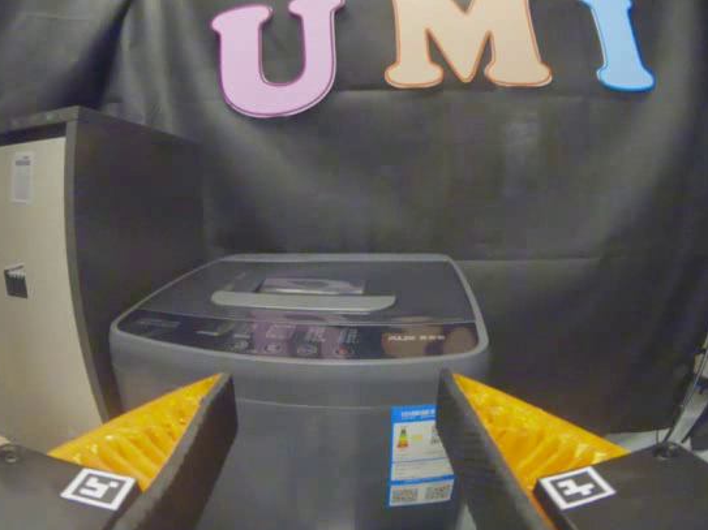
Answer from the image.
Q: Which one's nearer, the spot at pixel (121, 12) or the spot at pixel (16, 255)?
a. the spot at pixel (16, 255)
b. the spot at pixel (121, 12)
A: a.
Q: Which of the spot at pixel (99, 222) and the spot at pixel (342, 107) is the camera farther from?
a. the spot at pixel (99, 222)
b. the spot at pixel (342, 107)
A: b.
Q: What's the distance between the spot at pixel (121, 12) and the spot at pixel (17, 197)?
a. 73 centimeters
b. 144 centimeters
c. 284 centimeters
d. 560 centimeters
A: a.
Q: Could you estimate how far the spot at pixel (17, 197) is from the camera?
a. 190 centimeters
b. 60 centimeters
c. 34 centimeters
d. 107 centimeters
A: c.
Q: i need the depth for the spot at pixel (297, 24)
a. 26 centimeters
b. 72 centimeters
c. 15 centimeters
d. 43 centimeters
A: b.
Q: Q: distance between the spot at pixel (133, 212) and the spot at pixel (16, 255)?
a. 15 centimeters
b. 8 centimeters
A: a.
